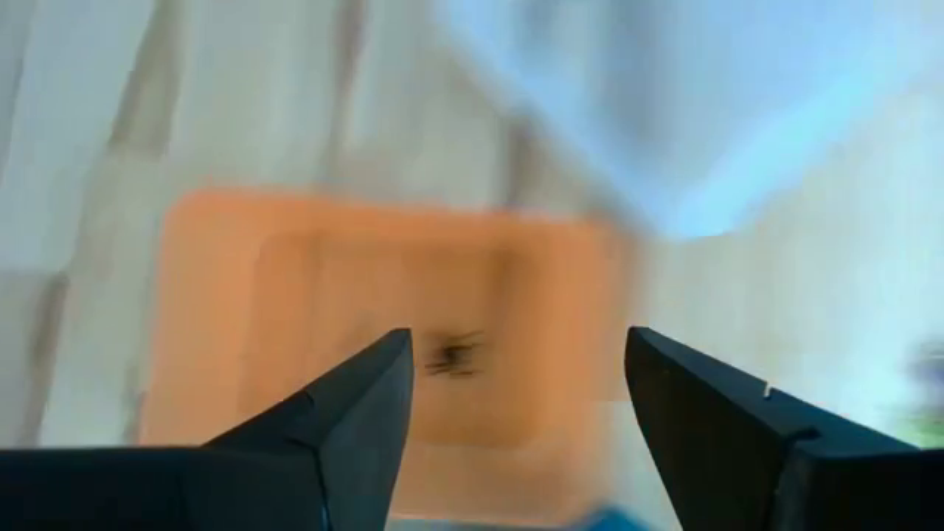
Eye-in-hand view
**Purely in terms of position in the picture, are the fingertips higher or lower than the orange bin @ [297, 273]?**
lower

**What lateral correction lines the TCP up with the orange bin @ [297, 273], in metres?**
left: 0.113m

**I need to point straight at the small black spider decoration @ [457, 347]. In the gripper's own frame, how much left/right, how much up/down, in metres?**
left: 0.024m; down: 0.082m

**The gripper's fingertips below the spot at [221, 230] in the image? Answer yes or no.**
yes

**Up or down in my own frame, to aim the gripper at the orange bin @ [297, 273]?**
down

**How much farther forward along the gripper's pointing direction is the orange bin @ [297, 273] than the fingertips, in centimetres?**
15.1cm

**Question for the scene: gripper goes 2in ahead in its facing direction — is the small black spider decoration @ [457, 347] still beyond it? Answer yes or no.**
yes

